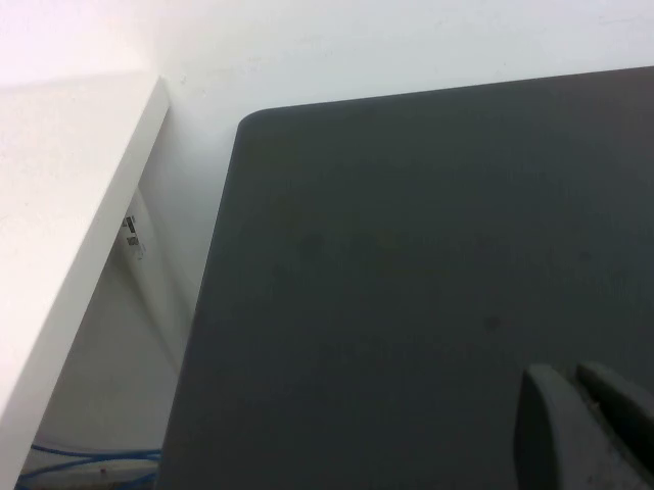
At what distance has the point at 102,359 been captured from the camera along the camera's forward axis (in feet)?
2.673

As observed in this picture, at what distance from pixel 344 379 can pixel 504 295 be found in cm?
12.4

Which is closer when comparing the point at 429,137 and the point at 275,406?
the point at 275,406

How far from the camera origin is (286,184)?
0.552m

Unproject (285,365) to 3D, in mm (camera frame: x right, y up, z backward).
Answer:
(-27, -72, -387)

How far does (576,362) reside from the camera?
0.365 m

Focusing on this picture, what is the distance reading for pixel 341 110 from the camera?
655 millimetres

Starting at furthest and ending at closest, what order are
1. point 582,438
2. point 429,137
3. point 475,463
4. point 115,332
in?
point 115,332 > point 429,137 > point 475,463 > point 582,438

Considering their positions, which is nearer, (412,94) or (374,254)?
(374,254)

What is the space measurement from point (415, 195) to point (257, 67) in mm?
243

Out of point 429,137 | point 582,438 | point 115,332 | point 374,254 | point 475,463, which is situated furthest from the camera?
point 115,332

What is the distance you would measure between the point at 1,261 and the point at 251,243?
0.184 metres

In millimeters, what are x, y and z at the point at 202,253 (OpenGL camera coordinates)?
(-162, -3, -798)

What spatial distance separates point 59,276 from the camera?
0.448 meters

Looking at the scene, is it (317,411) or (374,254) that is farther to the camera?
(374,254)

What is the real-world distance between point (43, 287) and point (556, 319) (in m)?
0.347

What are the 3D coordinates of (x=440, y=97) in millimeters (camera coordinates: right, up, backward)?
(117, 162, -657)

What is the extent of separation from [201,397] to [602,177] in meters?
0.360

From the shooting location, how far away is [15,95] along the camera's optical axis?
702mm

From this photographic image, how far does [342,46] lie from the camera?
25.08 inches

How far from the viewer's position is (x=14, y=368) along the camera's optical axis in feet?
1.271

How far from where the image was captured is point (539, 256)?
44.1 centimetres

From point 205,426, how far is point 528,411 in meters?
0.281
